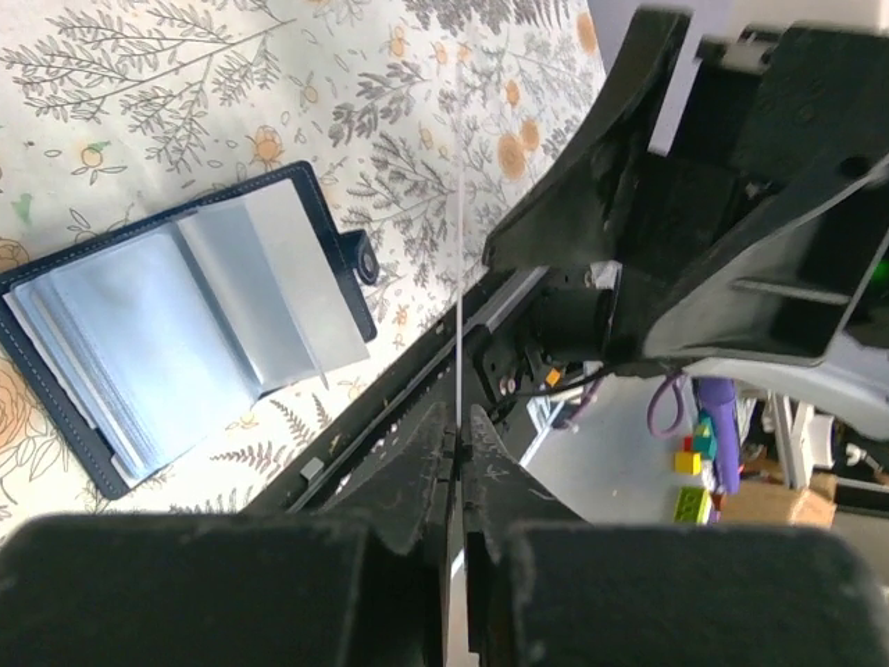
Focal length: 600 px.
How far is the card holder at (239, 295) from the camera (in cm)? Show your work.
Real span ~ 15.1 cm
Edges: (37, 396), (331, 220)
Span in pixels = sqrt((331 - 37)**2 + (396 - 220)**2) = 343 px
Distance = focal length * real span / span in pixels = 600 * 15.1 / 343 = 26.4 cm
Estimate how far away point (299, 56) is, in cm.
34.0
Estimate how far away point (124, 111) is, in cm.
26.6
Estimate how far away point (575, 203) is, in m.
0.223
